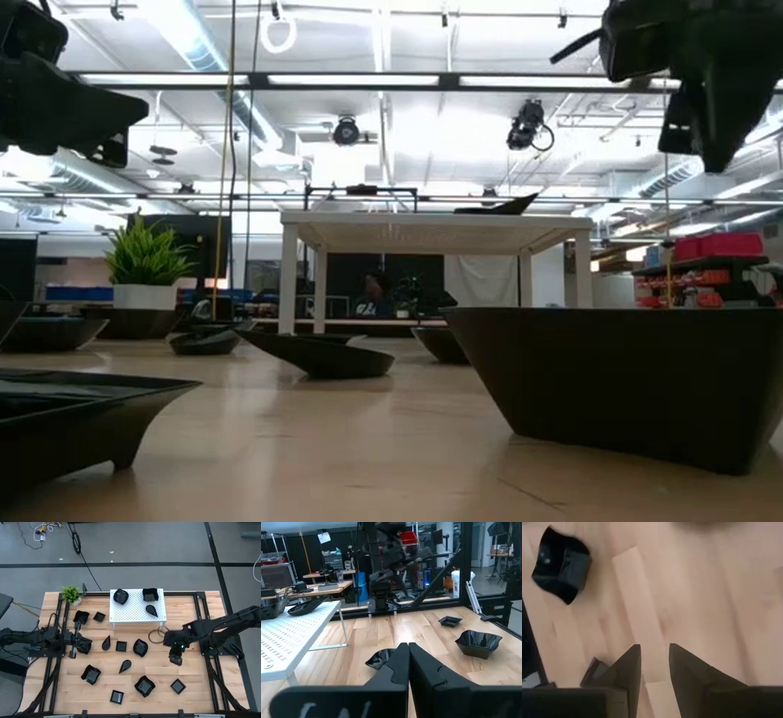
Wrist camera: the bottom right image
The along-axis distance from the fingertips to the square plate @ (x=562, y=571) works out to 16.2 cm.
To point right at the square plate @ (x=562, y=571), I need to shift 12.1 cm to the left and 3.5 cm up.
